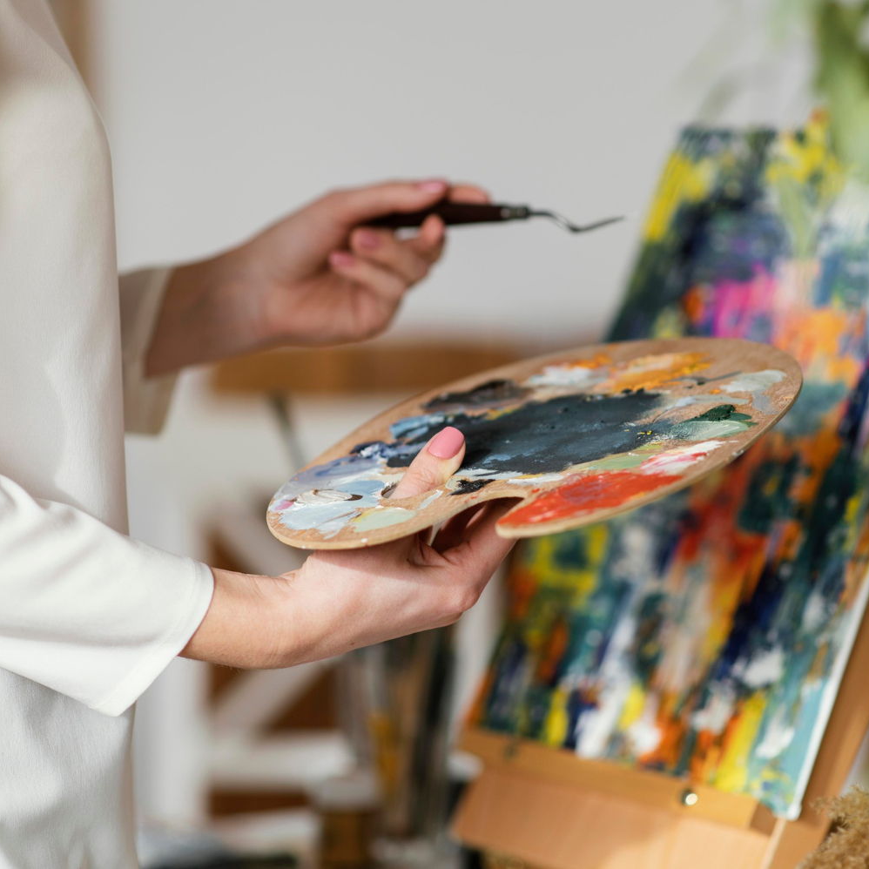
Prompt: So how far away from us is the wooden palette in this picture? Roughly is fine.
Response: 33 inches or so.

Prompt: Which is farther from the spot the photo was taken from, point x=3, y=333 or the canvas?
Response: My answer is the canvas.

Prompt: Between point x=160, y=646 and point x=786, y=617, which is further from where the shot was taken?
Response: I think point x=786, y=617.

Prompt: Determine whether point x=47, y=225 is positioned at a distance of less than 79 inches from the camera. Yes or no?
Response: Yes.

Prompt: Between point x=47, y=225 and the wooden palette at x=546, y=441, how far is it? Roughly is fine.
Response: Roughly 11 inches.

